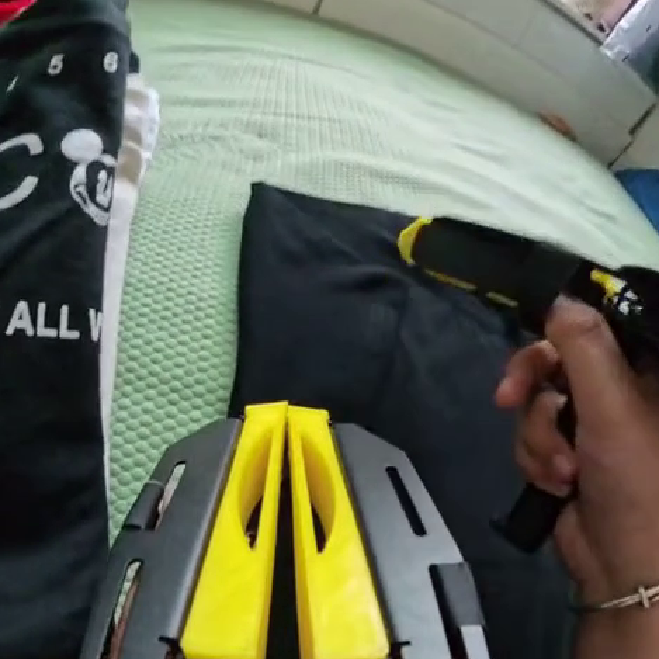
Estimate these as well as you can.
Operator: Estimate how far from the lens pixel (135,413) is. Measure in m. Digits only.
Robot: 0.230
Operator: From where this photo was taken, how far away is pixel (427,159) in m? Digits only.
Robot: 0.629
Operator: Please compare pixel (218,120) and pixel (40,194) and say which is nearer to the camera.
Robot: pixel (40,194)
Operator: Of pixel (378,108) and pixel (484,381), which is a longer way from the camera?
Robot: pixel (378,108)
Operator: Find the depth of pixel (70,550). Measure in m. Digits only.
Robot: 0.130
